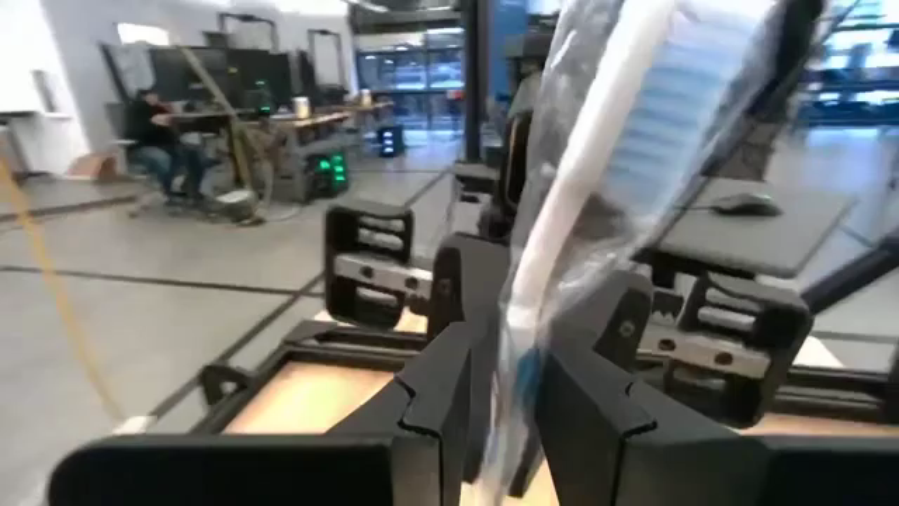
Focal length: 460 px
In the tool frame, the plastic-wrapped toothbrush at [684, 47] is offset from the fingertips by 21 mm to the right, 61 mm up and 30 mm back.
